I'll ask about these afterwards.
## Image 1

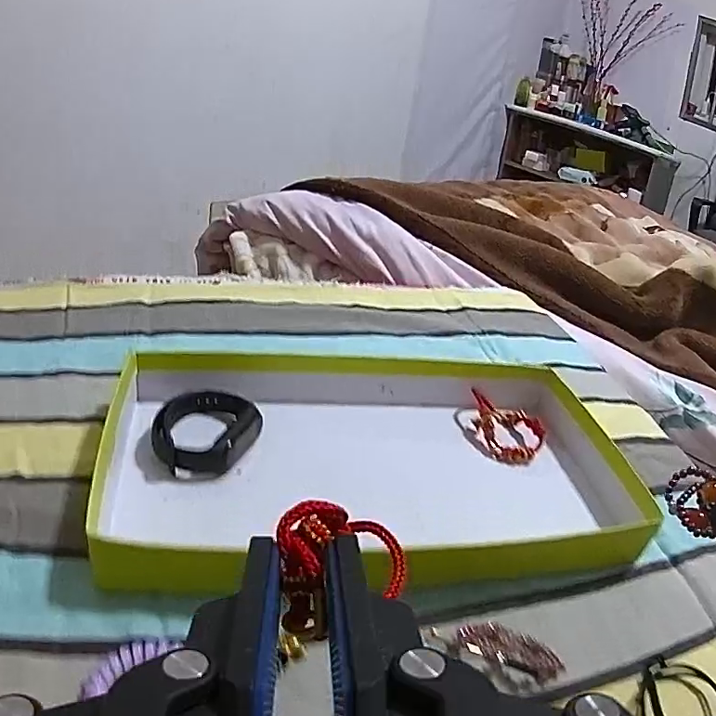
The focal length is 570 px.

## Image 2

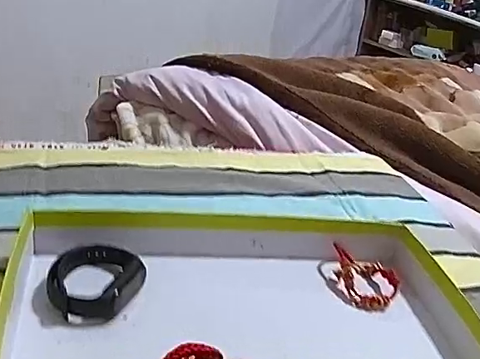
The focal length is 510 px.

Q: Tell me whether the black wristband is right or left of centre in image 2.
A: left
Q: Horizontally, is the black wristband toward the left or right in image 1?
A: left
